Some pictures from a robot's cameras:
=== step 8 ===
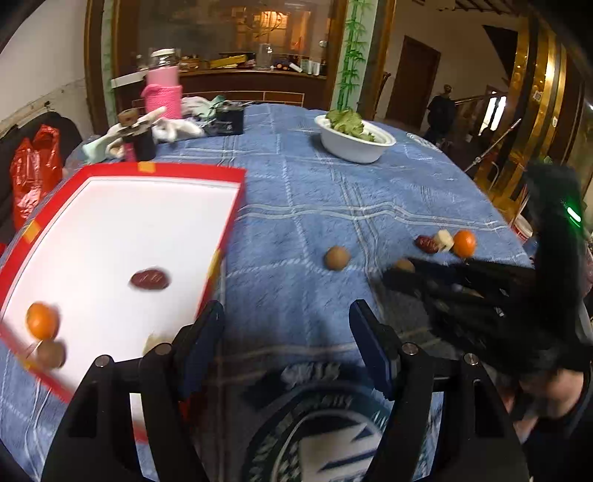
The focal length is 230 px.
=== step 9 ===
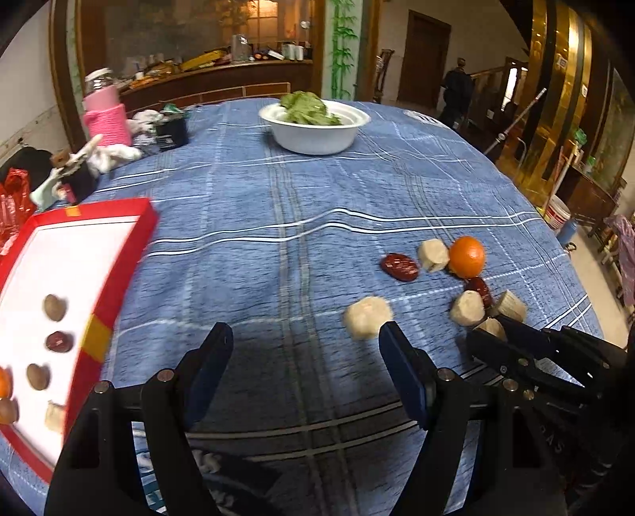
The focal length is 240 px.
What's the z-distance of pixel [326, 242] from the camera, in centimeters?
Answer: ~19.1 cm
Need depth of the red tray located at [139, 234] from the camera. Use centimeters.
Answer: ~17.4 cm
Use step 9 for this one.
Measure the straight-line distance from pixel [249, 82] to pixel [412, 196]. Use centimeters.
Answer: ~99.8 cm
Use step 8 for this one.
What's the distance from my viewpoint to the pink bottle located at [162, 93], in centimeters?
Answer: ~32.5 cm
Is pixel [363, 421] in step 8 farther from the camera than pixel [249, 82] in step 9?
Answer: No
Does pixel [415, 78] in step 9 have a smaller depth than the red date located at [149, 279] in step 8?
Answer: No
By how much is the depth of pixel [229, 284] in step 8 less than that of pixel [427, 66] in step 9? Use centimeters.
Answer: 288.6 cm
